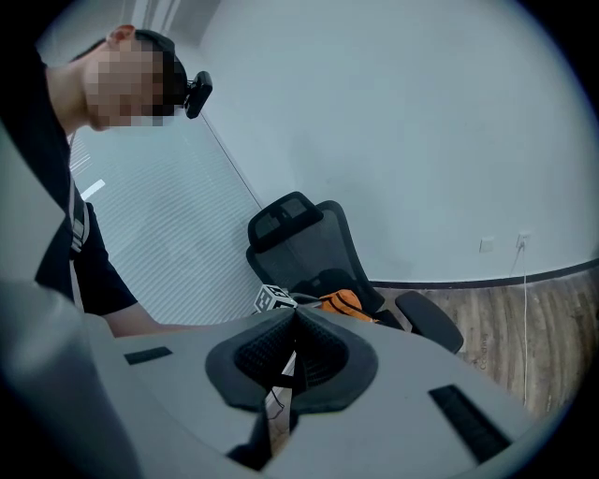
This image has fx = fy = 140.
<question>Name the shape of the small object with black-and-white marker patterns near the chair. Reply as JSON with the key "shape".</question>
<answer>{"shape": "cube"}</answer>
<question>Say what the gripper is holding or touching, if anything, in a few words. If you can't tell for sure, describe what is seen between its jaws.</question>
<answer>Unclear; something pale and thin shows between the jaws</answer>
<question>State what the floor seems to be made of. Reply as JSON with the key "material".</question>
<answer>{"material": "wood or wood-look planks"}</answer>
<question>Depth check: is the spot at pixel [355, 130] in front of the spot at [343, 302] from the camera's point of view? (Y/N)</question>
<answer>N.</answer>
